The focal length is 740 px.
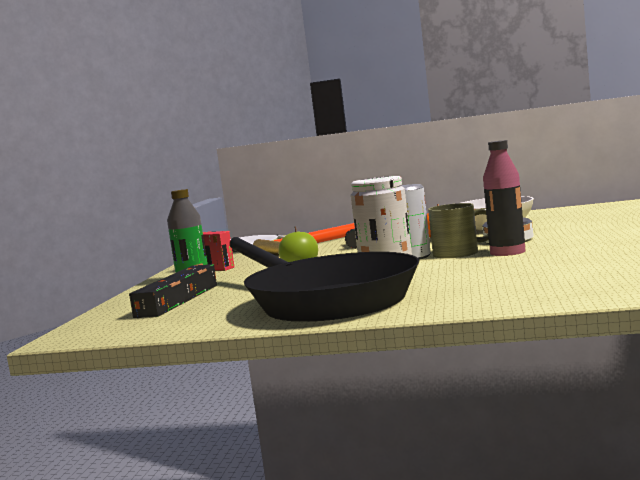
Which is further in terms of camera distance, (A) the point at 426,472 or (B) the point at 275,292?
(A) the point at 426,472

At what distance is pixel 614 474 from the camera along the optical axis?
73.01 inches

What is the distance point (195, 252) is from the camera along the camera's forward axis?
4.262 feet

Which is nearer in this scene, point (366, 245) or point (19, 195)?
point (366, 245)

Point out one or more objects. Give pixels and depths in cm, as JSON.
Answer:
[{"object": "box", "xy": [172, 291], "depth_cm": 110.0}, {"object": "mug", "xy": [454, 230], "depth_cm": 120.4}]

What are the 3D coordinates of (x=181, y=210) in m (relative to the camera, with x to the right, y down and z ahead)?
(-0.241, -0.051, 1.291)

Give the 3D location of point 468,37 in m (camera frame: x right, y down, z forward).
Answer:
(0.467, -0.637, 2.330)

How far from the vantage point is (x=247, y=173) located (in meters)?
1.893

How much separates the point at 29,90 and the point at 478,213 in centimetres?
373.0

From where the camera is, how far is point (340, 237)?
1.581m

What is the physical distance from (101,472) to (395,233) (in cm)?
158.0

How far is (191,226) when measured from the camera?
1.292 metres

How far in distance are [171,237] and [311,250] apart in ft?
0.820

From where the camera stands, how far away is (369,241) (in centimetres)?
116.0

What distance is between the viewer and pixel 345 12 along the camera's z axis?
17.433ft

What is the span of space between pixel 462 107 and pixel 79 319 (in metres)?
1.594

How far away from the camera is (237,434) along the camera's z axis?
97.03 inches

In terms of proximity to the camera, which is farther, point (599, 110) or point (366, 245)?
point (599, 110)
